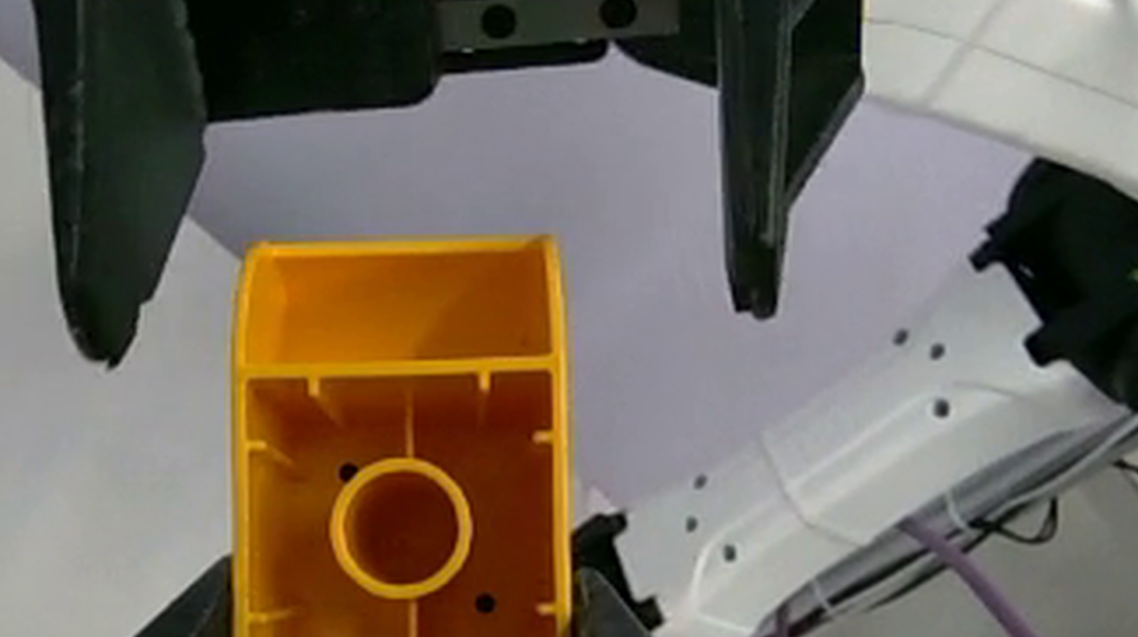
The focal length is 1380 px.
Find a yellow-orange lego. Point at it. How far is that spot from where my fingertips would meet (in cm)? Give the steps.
Where the fingertips would meet: pixel (409, 588), depth: about 14.9 cm
Yellow-orange lego: pixel (404, 400), depth: about 13.1 cm
Forward = object depth - fingertip depth = 13.1 - 14.9 = -1.8 cm
Right of the fingertips: about 0.0 cm
Down from the fingertips: about -2.0 cm
Straight-line distance = sqrt(forward^2 + right^2 + down^2) = sqrt((-1.8)^2 + 0.0^2 + (-2.0)^2) = 2.7 cm
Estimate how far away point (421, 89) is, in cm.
23.0
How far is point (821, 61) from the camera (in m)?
0.219
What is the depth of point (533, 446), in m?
0.134
